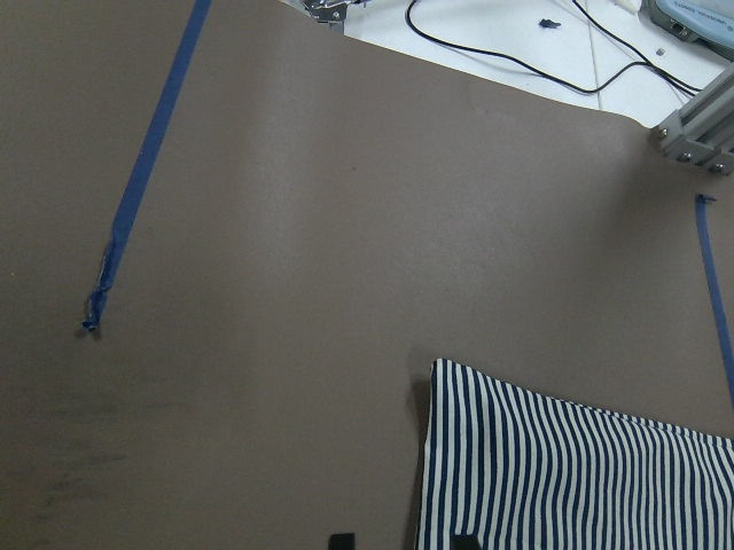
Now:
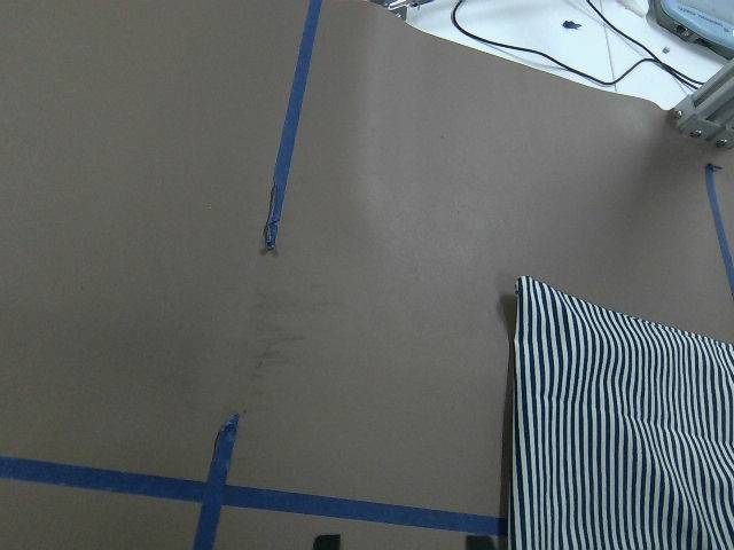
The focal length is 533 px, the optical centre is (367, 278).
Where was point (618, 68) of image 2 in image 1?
[603, 73]
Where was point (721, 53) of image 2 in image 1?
[724, 54]
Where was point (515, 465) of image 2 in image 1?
out of view
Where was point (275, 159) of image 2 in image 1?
[118, 205]
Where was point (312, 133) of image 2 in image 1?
[175, 168]
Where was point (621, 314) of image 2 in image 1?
[571, 404]
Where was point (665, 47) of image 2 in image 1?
[660, 48]
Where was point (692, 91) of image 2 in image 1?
[686, 101]
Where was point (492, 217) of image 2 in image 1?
[411, 273]
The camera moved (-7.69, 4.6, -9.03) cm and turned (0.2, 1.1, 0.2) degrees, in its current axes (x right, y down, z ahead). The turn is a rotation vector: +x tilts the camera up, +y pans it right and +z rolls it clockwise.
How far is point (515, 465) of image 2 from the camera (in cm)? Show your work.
Match in image 1: out of view, so can't triangulate
Depth ≈ 33.4 cm
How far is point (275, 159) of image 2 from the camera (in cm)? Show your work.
Match in image 1: (118, 205)
Lens distortion: small
With the camera's turn undone = (118, 205) rotated by (-0.2, -1.1, -0.2) degrees = (105, 207)
Parallax in x = 105 − 275 = -170 px
Pixels from centre = 105 − 367 = -262 px
Depth = (focal length × move right − pixels from centre × move ahead) ÷ parallax = (533 × (-7.69) − (-262) × (-9.03)) ÷ (-170) = (-4098.77 − 2365.86) ÷ (-170) = -6464.63 ÷ (-170) = 38.0 cm
